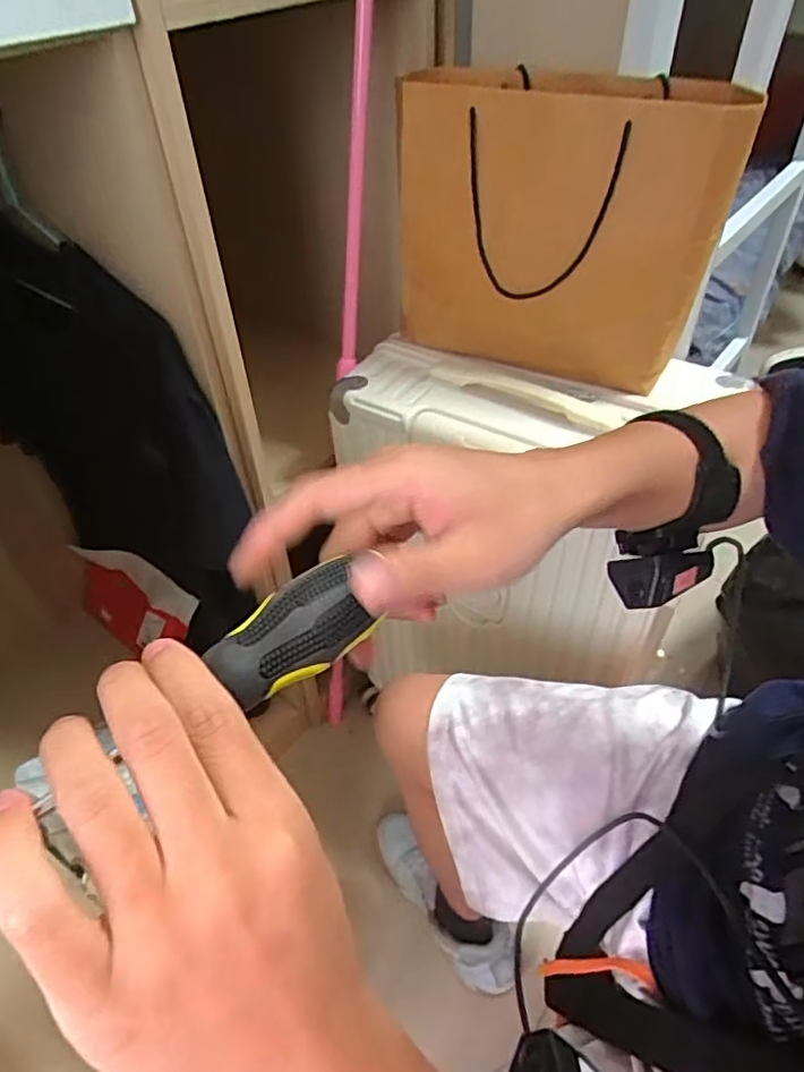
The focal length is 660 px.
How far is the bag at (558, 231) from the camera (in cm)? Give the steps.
Opposite edges: (395, 98), (766, 98)
True size ~ 38.4 cm
Size in the image = 766 - 395 = 371 px
Depth = focal length * true size / size in the image = 660 * 38.4 / 371 = 68.3 cm
